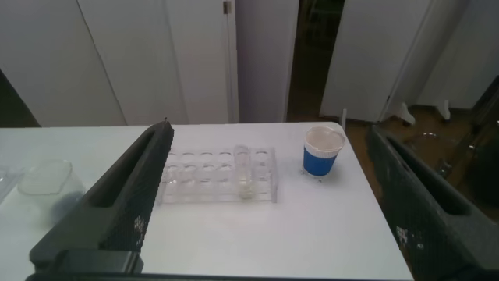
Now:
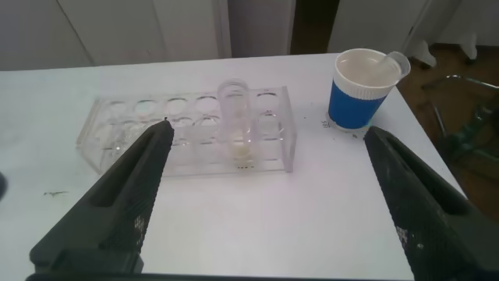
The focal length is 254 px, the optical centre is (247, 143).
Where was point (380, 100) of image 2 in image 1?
[332, 158]
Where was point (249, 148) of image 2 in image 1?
[250, 185]
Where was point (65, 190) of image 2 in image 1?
hidden
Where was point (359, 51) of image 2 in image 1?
[319, 127]
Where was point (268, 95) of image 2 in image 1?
[262, 153]
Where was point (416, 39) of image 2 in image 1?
[395, 102]
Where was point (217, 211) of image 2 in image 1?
[228, 225]
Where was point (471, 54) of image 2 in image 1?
[445, 115]
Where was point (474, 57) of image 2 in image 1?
[448, 117]
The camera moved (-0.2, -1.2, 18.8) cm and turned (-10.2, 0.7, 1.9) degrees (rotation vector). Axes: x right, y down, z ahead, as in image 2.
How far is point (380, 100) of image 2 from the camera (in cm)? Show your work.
Match in image 1: (332, 158)
Lens distortion: small
Without the rotation = (332, 158) rotated by (10.2, -0.7, -1.9) degrees = (329, 110)
Disparity in x = 329 − 380 = -51 px
Pixels from centre = 329 − 247 = 82 px
Depth = (focal length × move right − pixels from centre × move ahead) ÷ disparity = (254 × (-0.2) − 82 × 18.8) ÷ (-51) = (-50.8 − 1541.6) ÷ (-51) = -1592.4 ÷ (-51) = 31.2 cm
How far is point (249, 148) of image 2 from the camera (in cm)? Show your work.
Match in image 1: (250, 185)
Lens distortion: small
Without the rotation = (250, 185) rotated by (10.2, -0.7, -1.9) degrees = (247, 139)
Disparity in y = 139 − 148 = -9 px, too small to triangulate
Depth by eye ≈ 29.5 cm
